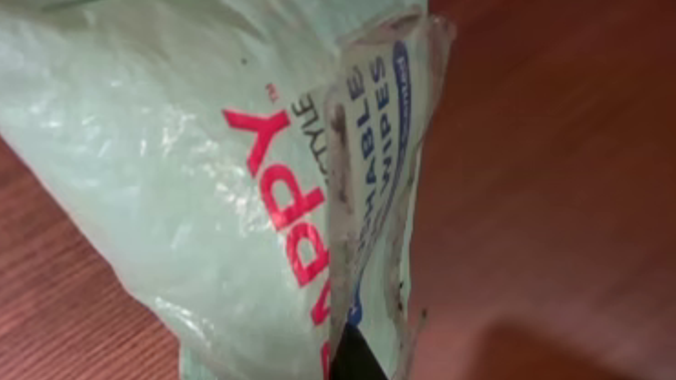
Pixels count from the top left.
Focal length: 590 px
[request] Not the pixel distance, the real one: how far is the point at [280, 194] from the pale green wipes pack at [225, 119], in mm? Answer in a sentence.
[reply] The pale green wipes pack at [225, 119] lies at a distance from the point at [280, 194] of about 11 millimetres.
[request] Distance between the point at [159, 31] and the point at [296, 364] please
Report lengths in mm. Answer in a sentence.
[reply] Taking depth into account, the point at [159, 31] and the point at [296, 364] are 42 millimetres apart.
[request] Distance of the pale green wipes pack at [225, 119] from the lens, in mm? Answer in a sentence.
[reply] The camera sees the pale green wipes pack at [225, 119] at a depth of 69 millimetres.
